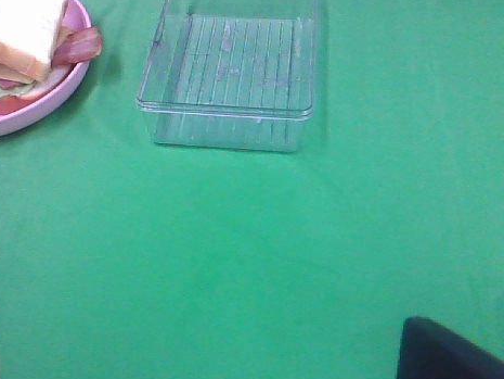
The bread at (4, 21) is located 15.0 inches from the end effector's fingertips.
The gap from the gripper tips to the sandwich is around 14.8 inches.
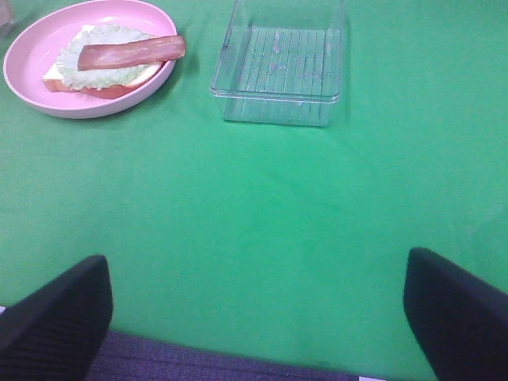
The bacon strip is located 15.0 inches from the end effector's fingertips.
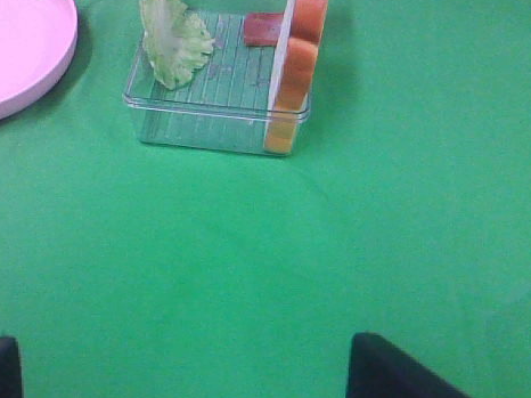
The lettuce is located 16.0 inches from the end effector's fingertips.
